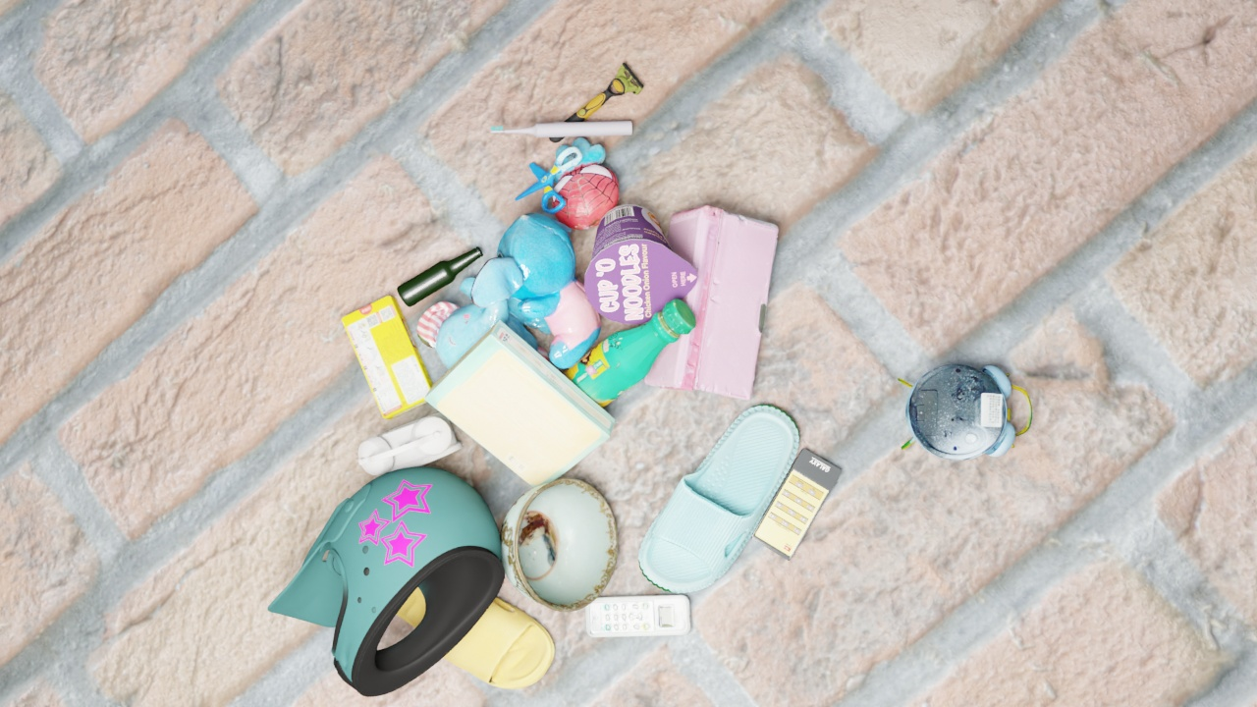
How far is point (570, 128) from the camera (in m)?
1.19
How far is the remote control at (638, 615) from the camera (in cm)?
114.9
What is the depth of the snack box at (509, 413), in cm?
111.4
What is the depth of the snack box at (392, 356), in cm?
121.2
